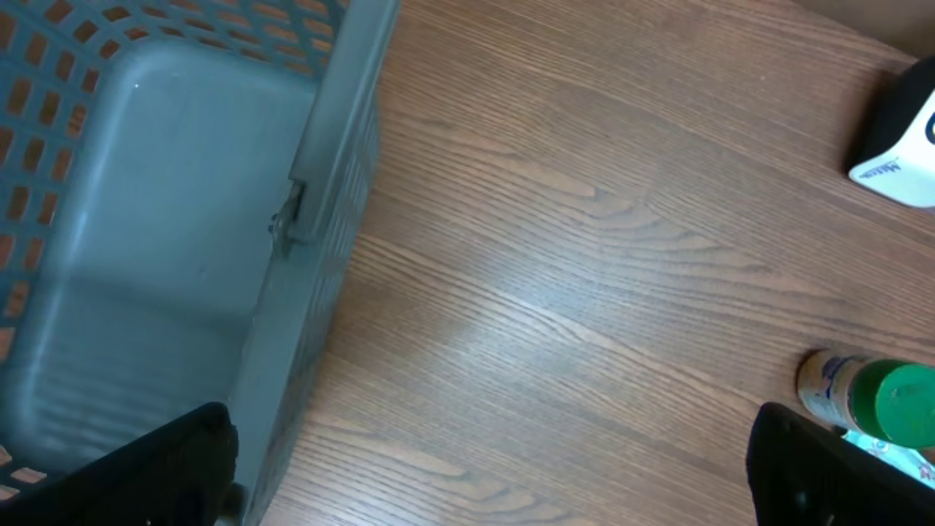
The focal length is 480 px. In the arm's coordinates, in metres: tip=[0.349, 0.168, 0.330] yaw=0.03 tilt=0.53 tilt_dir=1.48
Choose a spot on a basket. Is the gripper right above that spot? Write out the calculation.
Basket: pixel (190, 126)
Going straight down, the gripper lands at: (441, 325)
Gap right in the image: about -0.219 m
Gap up in the image: about 0.169 m
Image right, in the arm's axes = (cos(yaw), sin(yaw)) = (cos(0.03), sin(0.03)) = (1.000, 0.030)
Image up, in the arm's axes = (-sin(yaw), cos(yaw)) = (-0.030, 1.000)
Move = gap right * image right + gap up * image up = -0.219 * (1.000, 0.030) + 0.169 * (-0.030, 1.000) = (-0.224, 0.162) m
New position = tip + move = (0.349, 0.168) + (-0.224, 0.162) = (0.125, 0.330) m
Length of the move = sqrt((-0.224)^2 + 0.162^2) = 0.276 m
Lined up (within 0.02 m)? 0.276 >= 0.02, so no
